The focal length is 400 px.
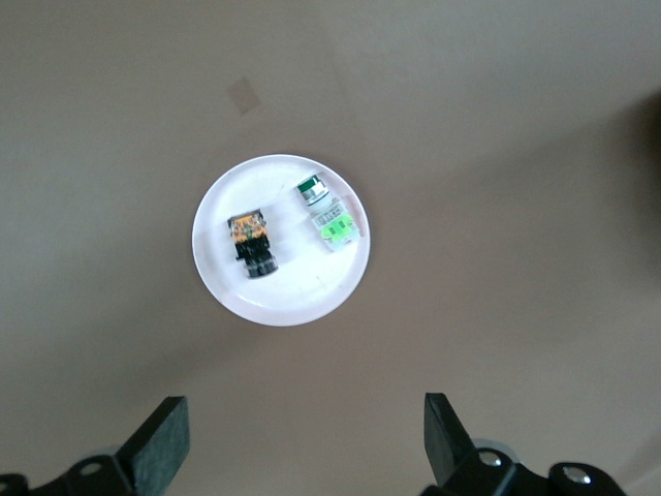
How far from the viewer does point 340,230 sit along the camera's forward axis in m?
0.413

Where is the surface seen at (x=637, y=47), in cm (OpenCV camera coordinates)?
(32.8, -22.2, 42.9)

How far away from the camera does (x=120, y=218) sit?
0.407 meters

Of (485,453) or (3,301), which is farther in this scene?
(3,301)

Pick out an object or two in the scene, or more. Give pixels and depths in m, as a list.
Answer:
- green switch (329, 217): 0.406 m
- orange switch (252, 243): 0.408 m
- plate (280, 310): 0.454 m

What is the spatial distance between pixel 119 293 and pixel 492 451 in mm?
420

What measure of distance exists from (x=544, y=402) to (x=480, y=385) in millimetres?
101

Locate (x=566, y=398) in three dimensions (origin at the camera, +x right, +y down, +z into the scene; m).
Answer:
(0.317, 0.199, 0.541)

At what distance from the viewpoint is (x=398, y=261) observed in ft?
1.504

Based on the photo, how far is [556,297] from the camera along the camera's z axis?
0.498 metres

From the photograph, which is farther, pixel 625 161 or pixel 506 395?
pixel 506 395

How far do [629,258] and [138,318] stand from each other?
59.1 centimetres

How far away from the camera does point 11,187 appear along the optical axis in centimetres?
38.7

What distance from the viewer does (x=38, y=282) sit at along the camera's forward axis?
0.413 m

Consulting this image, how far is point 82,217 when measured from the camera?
402 mm

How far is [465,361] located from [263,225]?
0.997 feet

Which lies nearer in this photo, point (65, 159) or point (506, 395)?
point (65, 159)

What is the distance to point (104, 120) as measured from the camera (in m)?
0.382
